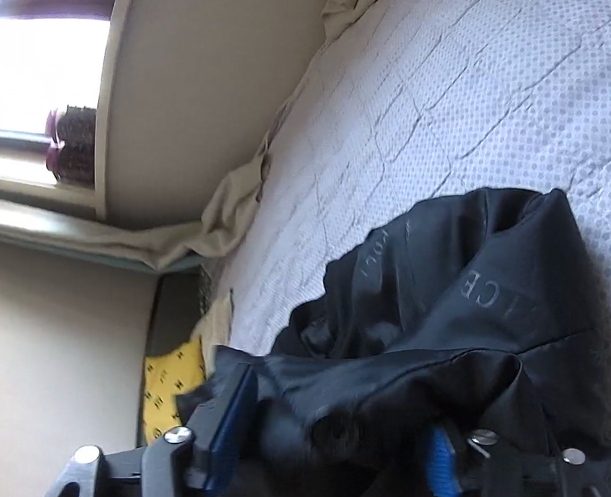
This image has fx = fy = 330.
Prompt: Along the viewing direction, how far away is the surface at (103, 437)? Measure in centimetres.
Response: 84.6 cm

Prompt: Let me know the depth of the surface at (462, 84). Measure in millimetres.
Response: 224 mm

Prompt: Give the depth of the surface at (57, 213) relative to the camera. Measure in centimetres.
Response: 99.6 cm

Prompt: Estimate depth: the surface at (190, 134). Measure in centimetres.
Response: 87.0 cm

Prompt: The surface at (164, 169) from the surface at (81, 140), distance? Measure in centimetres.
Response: 33.8 cm

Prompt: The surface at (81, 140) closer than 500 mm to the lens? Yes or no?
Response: No

